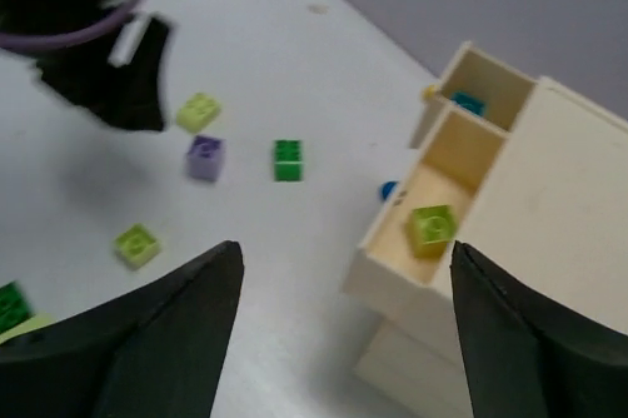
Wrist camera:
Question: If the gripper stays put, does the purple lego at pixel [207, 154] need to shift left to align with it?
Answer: no

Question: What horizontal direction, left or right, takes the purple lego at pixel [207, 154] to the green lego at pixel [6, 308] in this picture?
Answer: left

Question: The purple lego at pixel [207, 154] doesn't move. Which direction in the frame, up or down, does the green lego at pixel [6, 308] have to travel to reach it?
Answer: up

